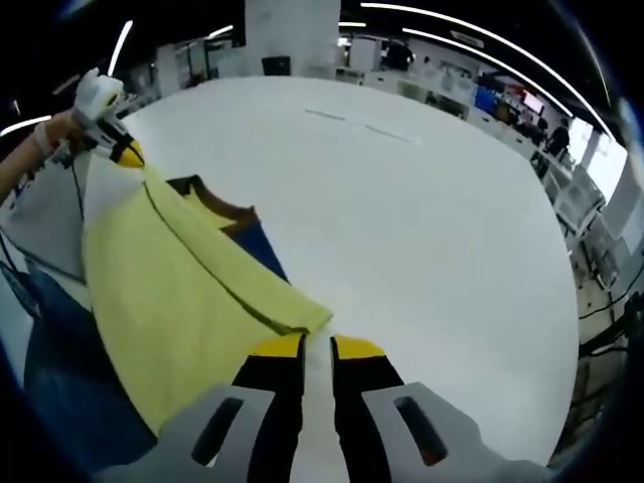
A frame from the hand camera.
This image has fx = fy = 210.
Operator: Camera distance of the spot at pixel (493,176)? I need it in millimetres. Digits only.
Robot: 337
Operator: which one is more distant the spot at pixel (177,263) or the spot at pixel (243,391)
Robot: spot at pixel (177,263)
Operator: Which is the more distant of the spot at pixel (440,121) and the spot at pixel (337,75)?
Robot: spot at pixel (337,75)
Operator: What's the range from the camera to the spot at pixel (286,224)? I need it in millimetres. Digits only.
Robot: 214
